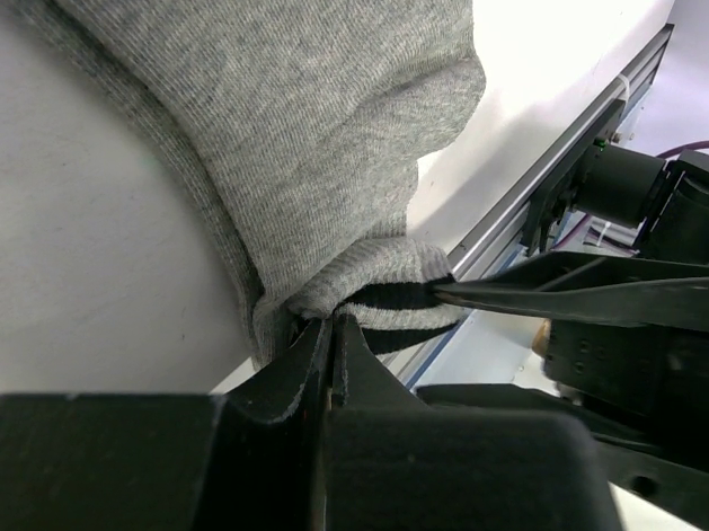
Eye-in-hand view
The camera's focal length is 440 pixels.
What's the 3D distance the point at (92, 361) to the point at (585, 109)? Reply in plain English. The real-world distance between the point at (92, 361) and the point at (585, 109) is approximately 16.5 in.
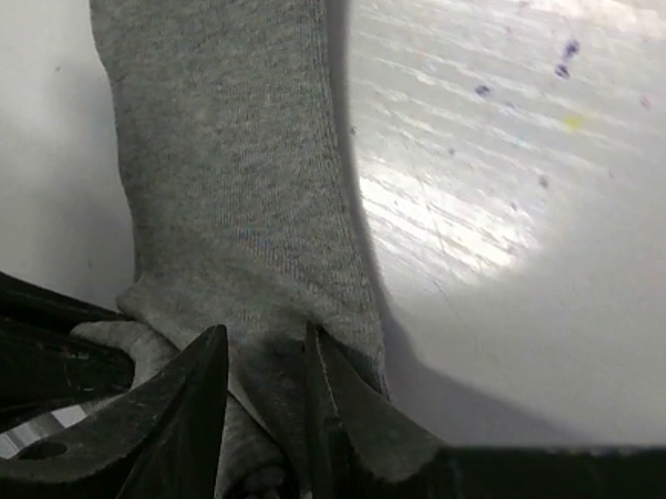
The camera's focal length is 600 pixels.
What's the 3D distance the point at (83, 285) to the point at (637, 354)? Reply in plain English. The real-world distance between the point at (83, 285) and the point at (637, 354) is approximately 7.0 in.
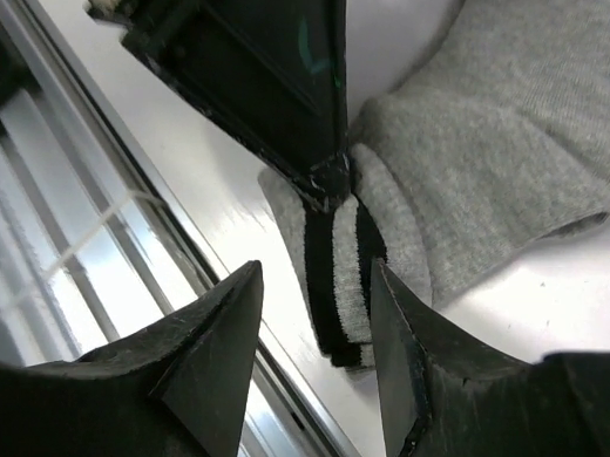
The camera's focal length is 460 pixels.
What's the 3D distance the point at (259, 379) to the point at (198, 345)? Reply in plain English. The real-world distance between the point at (259, 379) and the point at (198, 345) is approximately 4.2 in.
